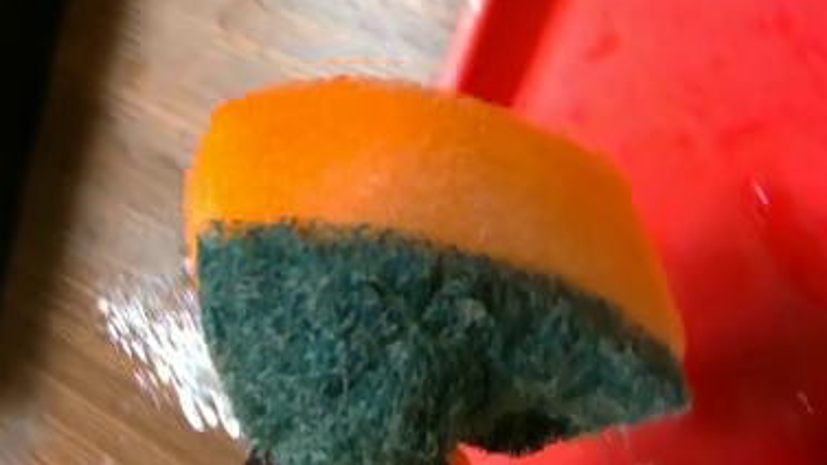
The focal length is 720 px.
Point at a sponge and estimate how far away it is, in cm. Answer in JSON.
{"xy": [435, 305], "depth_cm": 6.4}
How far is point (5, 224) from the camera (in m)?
0.23
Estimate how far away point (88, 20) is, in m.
0.21
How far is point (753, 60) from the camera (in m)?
0.14
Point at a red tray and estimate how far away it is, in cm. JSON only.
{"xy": [762, 1], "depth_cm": 13.3}
